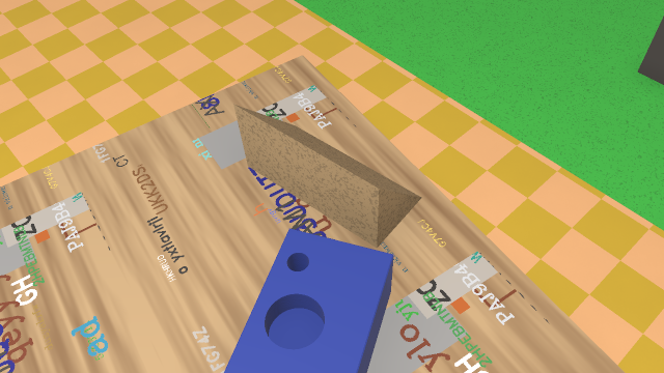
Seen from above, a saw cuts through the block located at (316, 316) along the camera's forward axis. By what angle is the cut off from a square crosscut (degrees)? 72°
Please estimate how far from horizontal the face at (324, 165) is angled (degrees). 89°
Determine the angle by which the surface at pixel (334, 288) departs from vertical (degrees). 90°
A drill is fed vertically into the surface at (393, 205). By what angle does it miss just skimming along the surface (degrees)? 0°
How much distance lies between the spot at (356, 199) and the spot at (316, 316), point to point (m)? 0.06 m
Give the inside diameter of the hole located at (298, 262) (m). 0.01 m
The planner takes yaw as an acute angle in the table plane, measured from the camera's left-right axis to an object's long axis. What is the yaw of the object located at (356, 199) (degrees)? 39°
